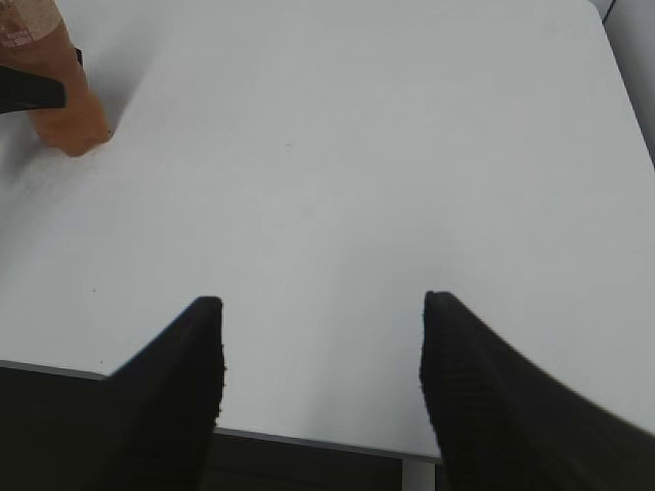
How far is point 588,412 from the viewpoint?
0.072 m

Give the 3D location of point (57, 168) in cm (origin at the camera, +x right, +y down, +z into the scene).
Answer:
(-24.6, -5.4, 45.7)

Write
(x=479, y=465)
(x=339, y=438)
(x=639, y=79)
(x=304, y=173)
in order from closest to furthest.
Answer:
(x=479, y=465), (x=339, y=438), (x=304, y=173), (x=639, y=79)

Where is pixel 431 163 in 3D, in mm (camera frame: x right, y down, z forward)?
(95, -61, 472)

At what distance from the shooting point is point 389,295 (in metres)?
0.389

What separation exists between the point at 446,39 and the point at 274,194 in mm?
303

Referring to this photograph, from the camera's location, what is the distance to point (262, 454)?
1.353 feet

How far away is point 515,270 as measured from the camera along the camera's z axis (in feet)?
1.328

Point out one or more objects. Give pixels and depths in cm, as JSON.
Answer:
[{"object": "bottle", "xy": [75, 125], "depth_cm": 44.1}]

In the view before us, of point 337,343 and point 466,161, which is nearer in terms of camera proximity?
point 337,343

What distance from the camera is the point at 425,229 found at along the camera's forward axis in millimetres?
426

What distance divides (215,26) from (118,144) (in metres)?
0.209

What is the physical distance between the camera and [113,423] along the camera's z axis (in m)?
0.070

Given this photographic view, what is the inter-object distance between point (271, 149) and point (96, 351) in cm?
23.0

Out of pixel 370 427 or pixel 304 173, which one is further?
pixel 304 173

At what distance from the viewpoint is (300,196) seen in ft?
1.457

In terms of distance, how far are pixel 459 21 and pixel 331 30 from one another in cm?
15.6

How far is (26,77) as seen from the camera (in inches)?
15.27
